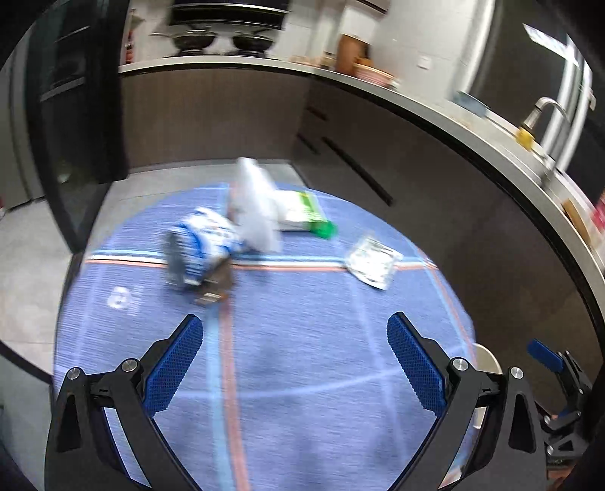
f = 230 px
more distant of the crumpled white bag at <255, 206> / the grey kitchen counter at <473, 125>	The grey kitchen counter
the blue-and-white wrapper at <204, 242> observed depth	21 centimetres
real distance the flat white packet at <373, 261> to the point at <330, 344>	14 centimetres
